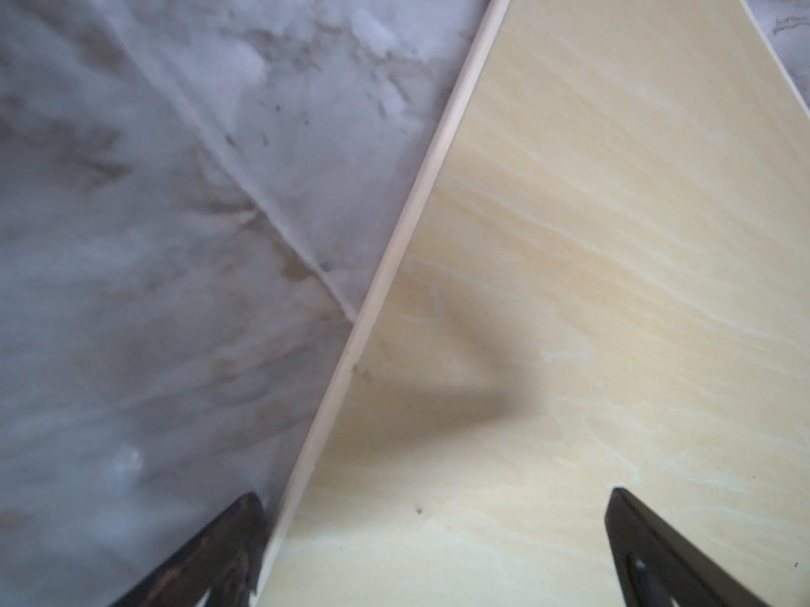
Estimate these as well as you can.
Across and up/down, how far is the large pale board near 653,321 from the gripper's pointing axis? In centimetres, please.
Right 9.0 centimetres and up 2.2 centimetres

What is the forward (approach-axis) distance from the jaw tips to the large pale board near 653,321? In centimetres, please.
About 6.3 centimetres

